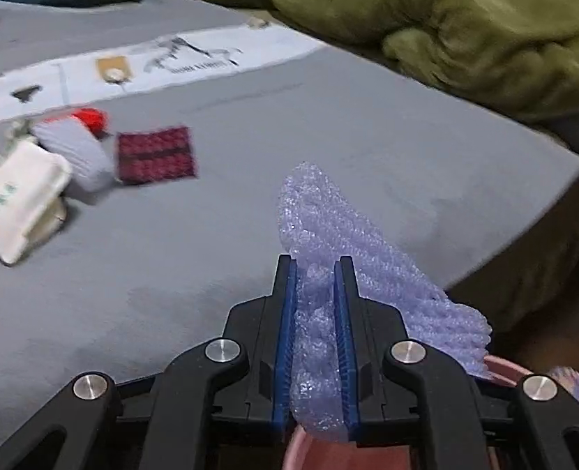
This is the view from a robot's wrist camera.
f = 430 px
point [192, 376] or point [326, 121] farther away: Point [326, 121].
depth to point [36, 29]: 963 mm.
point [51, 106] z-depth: 541 mm.
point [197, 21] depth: 952 mm.
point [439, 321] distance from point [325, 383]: 56 mm.
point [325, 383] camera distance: 104 mm.
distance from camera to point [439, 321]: 140 mm.
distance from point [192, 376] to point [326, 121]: 452 mm.
